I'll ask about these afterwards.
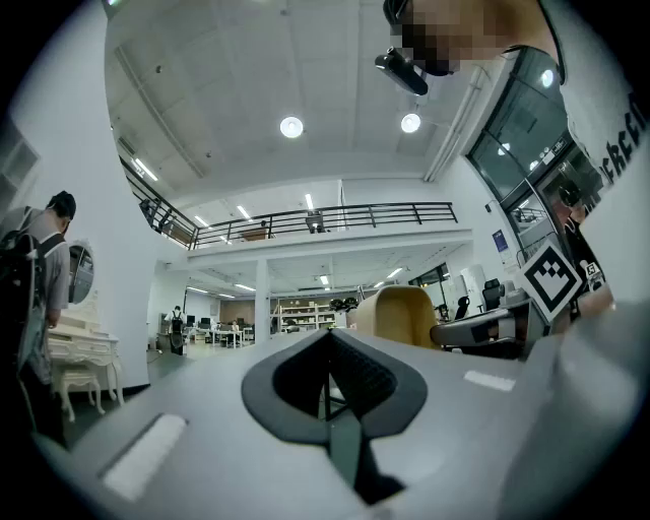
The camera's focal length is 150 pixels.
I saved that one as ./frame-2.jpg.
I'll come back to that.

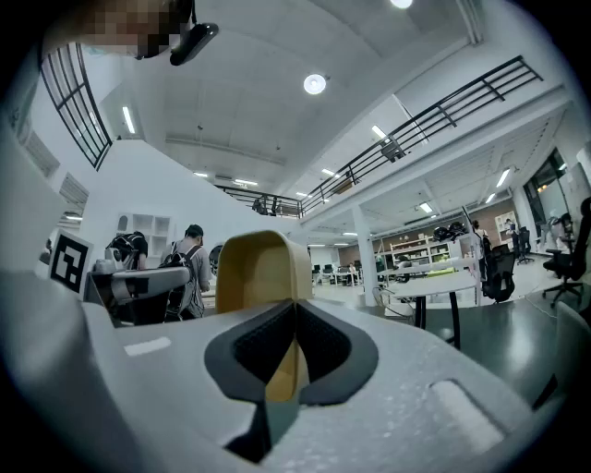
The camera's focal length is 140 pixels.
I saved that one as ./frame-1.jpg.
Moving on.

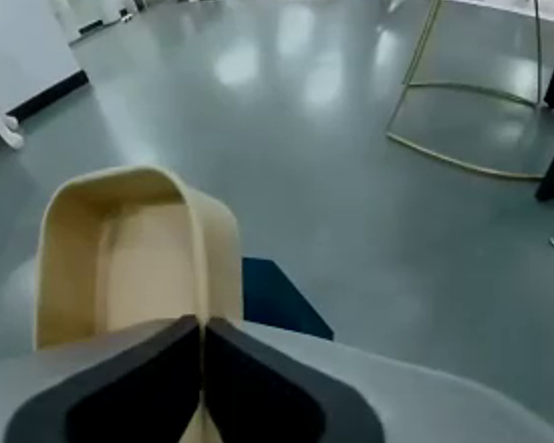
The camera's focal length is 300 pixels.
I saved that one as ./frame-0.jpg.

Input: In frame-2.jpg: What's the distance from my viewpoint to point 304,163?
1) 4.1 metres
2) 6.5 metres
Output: 1)
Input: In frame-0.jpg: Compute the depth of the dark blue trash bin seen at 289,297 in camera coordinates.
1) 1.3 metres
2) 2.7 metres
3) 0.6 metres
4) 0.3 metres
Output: 4)
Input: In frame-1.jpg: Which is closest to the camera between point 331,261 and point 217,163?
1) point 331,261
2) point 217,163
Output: 2)
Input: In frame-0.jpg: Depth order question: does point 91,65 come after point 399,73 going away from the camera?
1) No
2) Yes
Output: 2)
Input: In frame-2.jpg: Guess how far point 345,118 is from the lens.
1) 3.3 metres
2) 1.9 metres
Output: 1)
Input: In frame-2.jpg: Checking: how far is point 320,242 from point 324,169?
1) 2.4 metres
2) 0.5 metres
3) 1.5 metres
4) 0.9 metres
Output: 1)
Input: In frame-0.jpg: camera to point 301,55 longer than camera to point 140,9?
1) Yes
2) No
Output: 2)
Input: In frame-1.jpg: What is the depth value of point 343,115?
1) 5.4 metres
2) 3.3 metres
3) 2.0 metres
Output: 2)
